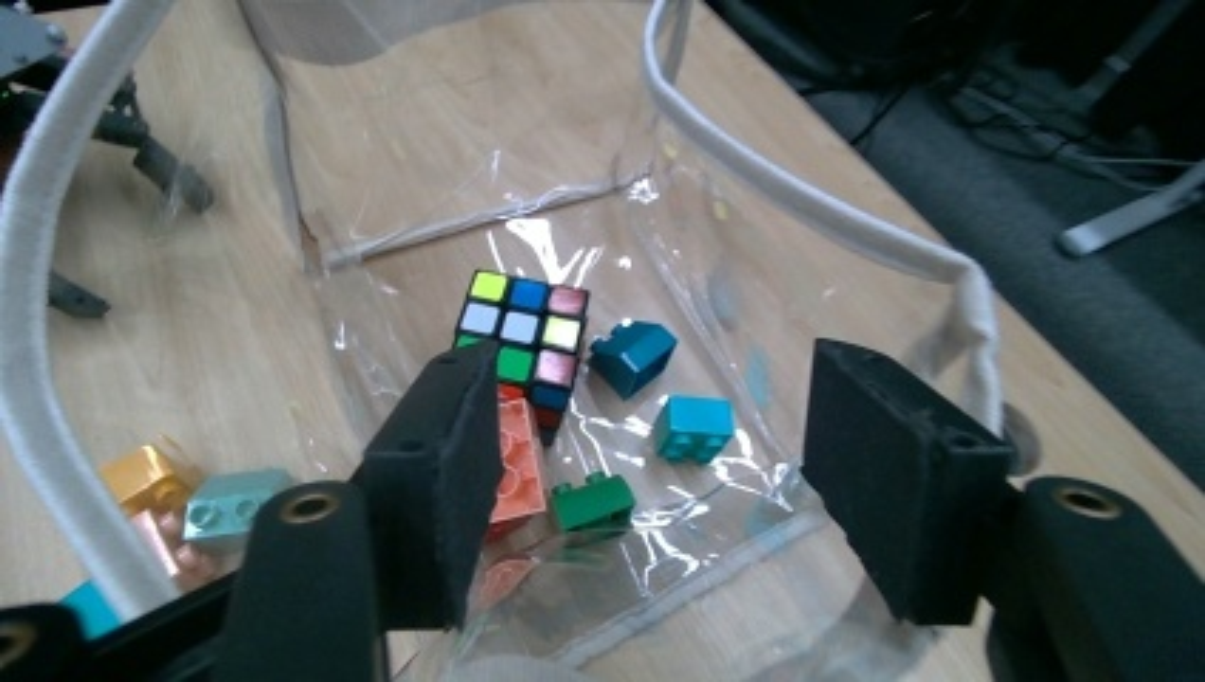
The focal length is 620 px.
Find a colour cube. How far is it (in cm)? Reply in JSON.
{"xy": [692, 430], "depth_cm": 29.3}
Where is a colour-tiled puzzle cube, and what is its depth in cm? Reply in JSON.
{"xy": [524, 314], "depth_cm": 28.2}
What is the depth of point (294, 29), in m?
0.196
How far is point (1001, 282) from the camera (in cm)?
136.5
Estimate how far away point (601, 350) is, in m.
0.320
